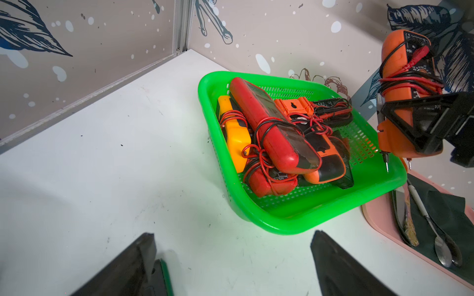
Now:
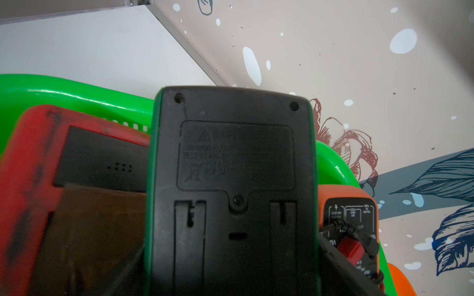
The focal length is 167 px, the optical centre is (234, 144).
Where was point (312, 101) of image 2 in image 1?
[303, 70]
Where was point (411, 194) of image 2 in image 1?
[370, 101]
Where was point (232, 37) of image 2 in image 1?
[247, 51]
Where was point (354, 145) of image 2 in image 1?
[332, 86]
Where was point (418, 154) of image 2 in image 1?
[363, 76]
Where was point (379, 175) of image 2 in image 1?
[351, 97]
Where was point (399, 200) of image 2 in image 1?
[367, 107]
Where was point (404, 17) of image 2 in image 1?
[332, 17]
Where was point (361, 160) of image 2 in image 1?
[339, 93]
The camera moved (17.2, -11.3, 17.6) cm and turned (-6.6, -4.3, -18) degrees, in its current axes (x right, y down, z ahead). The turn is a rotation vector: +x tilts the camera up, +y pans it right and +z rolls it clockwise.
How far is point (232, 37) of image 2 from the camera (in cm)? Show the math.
In image 1: (247, 51)
Lens distortion: small, but non-square pixels can throw off triangulation
Depth by eye: about 29.7 cm
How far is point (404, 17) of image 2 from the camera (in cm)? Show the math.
In image 1: (332, 17)
Lens distortion: small, but non-square pixels can throw off triangulation
Depth by eye: about 18.0 cm
